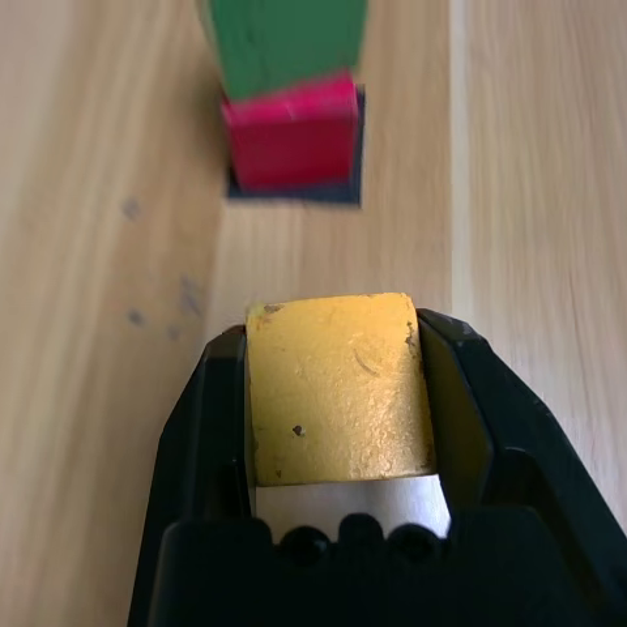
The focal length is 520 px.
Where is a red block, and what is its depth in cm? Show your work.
Position in the image: (294, 136)
Edges: (231, 148), (356, 123)
Span in the image = √((356 - 231)² + (148 - 123)²) = 127 px
Actual span ≈ 4.2 cm
Distance from the camera = focal length × actual span / span in the image = 520 × 4.2 / 127 = 17.2 cm
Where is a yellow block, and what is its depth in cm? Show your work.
Position in the image: (337, 385)
Edges: (332, 298), (346, 479)
Span in the image = √((346 - 332)² + (479 - 298)²) = 182 px
Actual span ≈ 4.1 cm
Distance from the camera = focal length × actual span / span in the image = 520 × 4.1 / 182 = 11.7 cm
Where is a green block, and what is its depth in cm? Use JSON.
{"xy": [273, 45], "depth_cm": 14.7}
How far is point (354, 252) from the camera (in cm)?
18.9
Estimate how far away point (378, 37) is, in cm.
21.7
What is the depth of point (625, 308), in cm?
17.5
